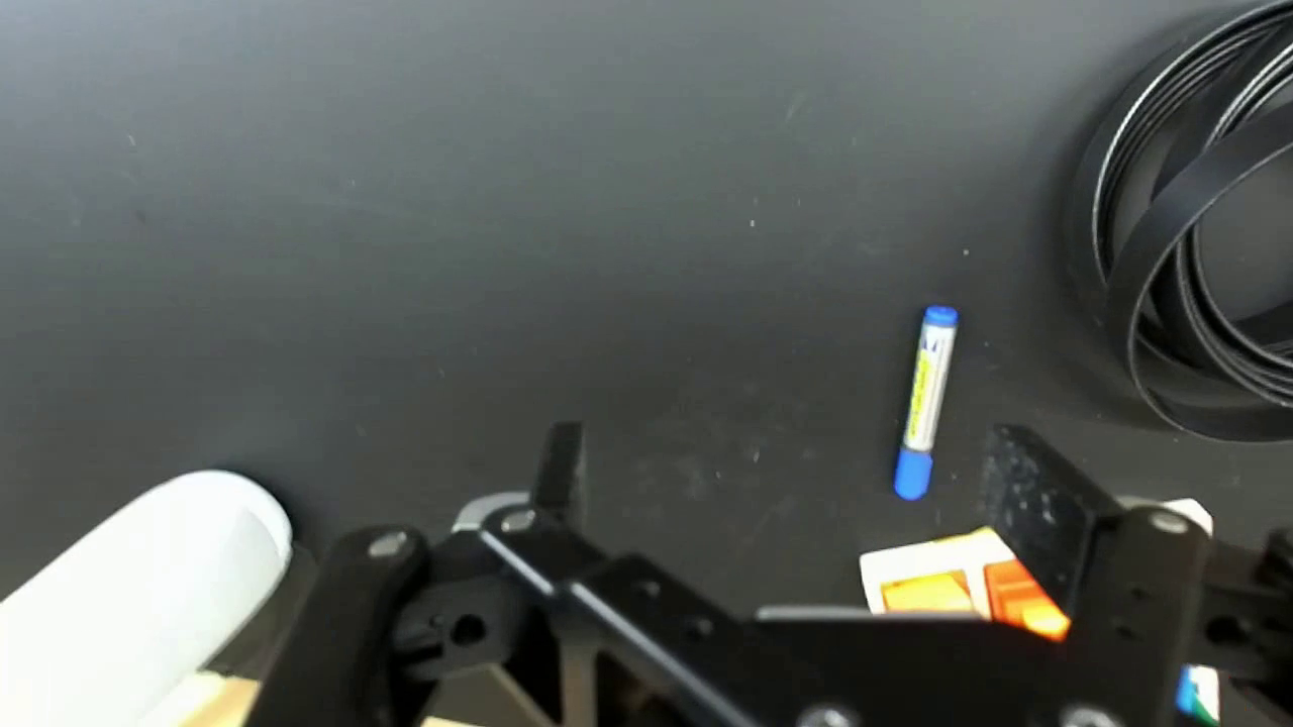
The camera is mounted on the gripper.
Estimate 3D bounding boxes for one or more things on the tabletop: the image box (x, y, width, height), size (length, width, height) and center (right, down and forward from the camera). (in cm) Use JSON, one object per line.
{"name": "blue and white marker", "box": [894, 306, 65, 195], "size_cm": [12.9, 2.1, 2.0], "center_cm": [16.8, 2.7, 45.2]}

